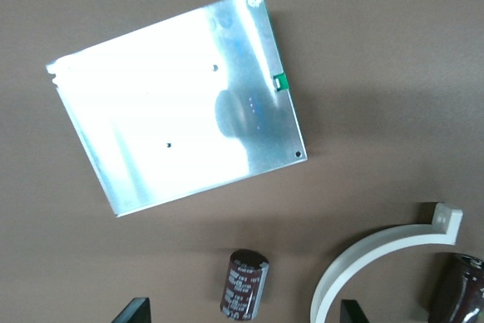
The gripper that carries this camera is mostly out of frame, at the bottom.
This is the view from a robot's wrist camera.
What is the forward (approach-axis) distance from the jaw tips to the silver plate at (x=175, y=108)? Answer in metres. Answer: 0.035 m
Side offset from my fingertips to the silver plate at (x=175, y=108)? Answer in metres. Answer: left: 0.043 m
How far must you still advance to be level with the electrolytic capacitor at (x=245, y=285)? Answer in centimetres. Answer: 6.9 cm
